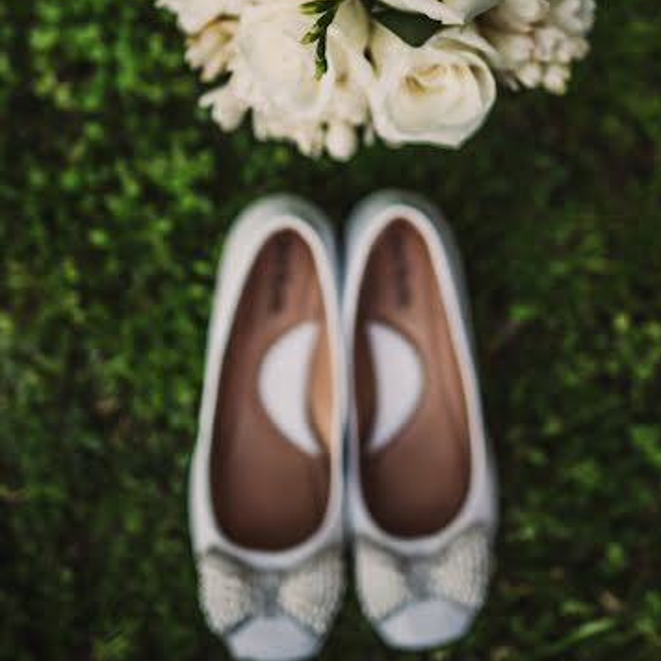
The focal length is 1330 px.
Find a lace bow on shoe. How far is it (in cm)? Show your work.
Location: (270, 591)
Endpoints: (199, 593), (342, 589)
Size in pixels = sqrt((342 - 199)^2 + (593 - 589)^2) = 143 px
Actual size ≈ 8.4 cm
Depth = focal length * actual size / size in pixels = 1330 * 8.4 / 143 = 78.1 cm
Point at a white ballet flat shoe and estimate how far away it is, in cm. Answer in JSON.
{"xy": [272, 439], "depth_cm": 81.8}
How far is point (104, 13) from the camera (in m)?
0.849
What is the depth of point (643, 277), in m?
0.870
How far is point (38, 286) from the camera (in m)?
0.862
